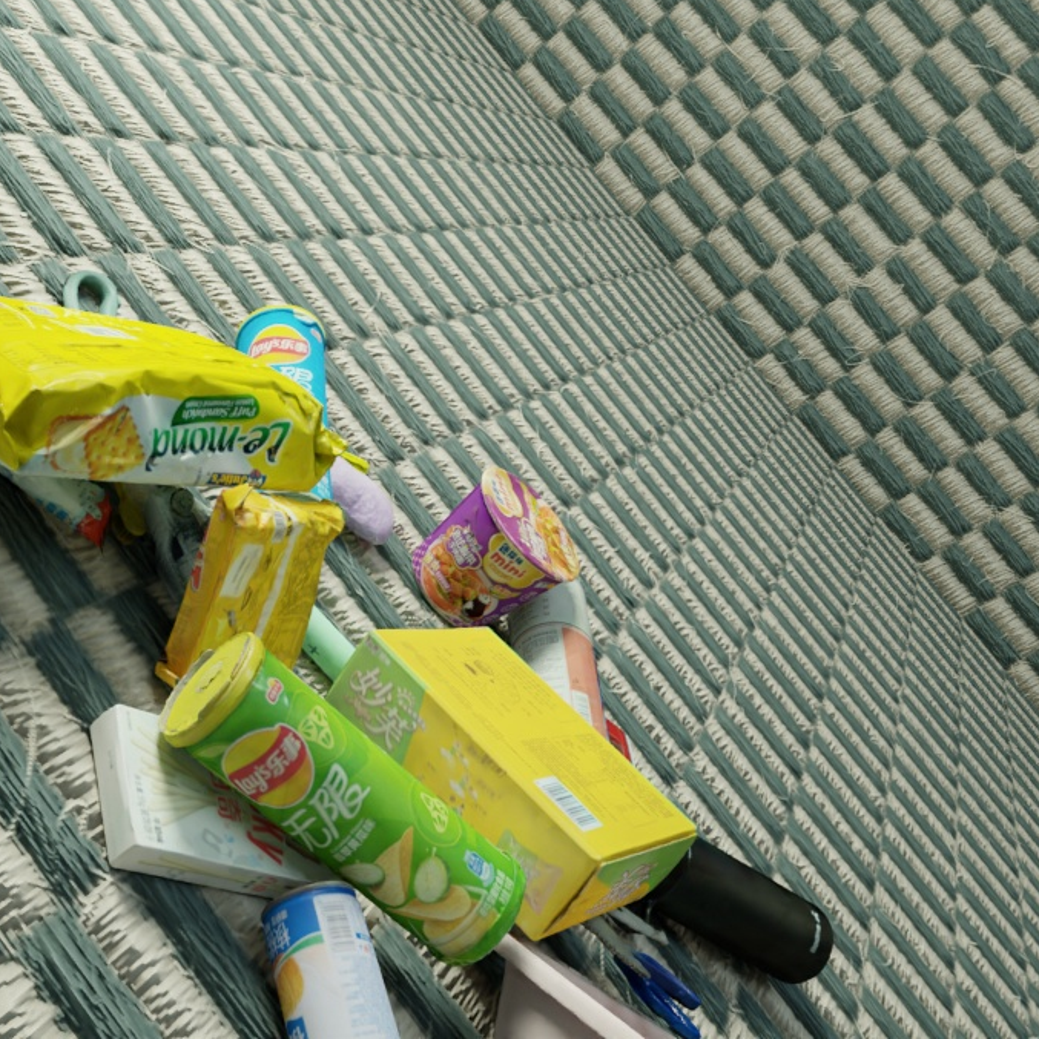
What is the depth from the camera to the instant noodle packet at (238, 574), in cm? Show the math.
Edge pixels: (242, 485), (171, 687)
Real size across the line of sight ≈ 12.7 cm
Size in pixels = √((242 − 171)² + (687 − 485)²) = 214 px
Focal length ≈ 1410 px
Depth = focal length × real size ÷ size in pixels = 1410 × 12.7 ÷ 214 = 83.7 cm
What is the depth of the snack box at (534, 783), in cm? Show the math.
Edge pixels: (370, 633), (637, 900)
Real size across the line of sight ≈ 24.5 cm
Size in pixels = √((637 − 370)² + (900 − 633)²) = 378 px
Depth = focal length × real size ÷ size in pixels = 1410 × 24.5 ÷ 378 = 91.4 cm
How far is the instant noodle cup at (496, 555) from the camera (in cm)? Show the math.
Edge pixels: (548, 504), (444, 618)
Real size across the line of sight ≈ 12.5 cm
Size in pixels = √((548 − 444)² + (618 − 504)²) = 154 px
Depth = focal length × real size ÷ size in pixels = 1410 × 12.5 ÷ 154 = 114.4 cm
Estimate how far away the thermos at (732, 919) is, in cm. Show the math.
Edge pixels: (665, 876), (830, 957)
Real size across the line of sight ≈ 14.1 cm
Size in pixels = √((830 − 665)² + (957 − 876)²) = 184 px
Depth = focal length × real size ÷ size in pixels = 1410 × 14.1 ÷ 184 = 108.0 cm
